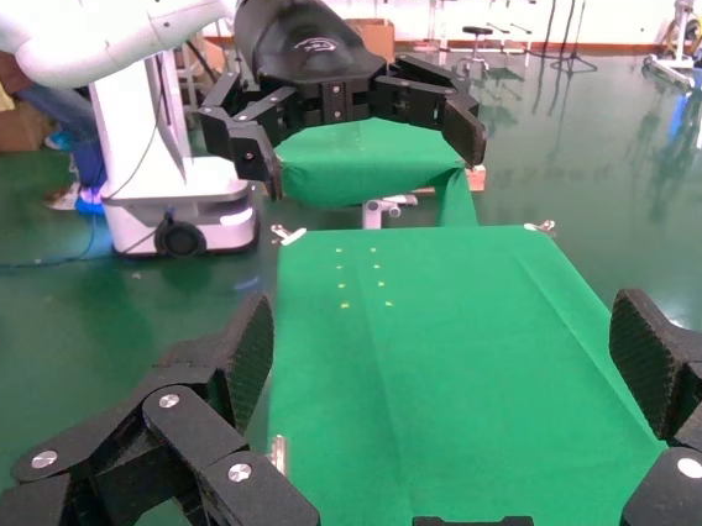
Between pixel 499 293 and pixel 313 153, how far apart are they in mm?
810

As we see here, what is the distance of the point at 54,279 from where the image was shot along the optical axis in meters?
2.021

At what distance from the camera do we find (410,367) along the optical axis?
78.4 centimetres

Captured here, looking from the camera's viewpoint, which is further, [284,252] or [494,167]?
[494,167]

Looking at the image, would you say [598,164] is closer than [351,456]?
No

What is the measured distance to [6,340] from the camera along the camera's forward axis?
69.11 inches

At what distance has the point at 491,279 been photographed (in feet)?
3.184

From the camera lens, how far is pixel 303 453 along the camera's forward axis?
0.660m

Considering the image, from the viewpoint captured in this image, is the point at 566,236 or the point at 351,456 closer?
the point at 351,456

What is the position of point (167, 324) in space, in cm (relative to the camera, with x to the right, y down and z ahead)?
(-58.4, 19.9, 180.3)

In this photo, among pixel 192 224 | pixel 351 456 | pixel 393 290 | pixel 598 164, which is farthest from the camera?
pixel 598 164

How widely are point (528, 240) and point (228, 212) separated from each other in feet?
4.247

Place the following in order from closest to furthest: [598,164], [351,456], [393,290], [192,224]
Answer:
[351,456] → [393,290] → [192,224] → [598,164]

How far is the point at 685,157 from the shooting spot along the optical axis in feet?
9.497

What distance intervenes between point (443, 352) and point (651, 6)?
543.3 cm

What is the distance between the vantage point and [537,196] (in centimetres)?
259.6

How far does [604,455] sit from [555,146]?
2.814 m

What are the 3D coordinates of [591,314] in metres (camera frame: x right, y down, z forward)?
(0.406, 0.087, 0.870)

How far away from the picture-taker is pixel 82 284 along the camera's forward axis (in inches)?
78.56

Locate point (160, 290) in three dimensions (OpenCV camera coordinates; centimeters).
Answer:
(-65.5, 9.8, 194.7)

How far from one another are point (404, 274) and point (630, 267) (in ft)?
4.781

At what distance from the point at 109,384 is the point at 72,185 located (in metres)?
1.431

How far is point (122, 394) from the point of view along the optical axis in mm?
1549
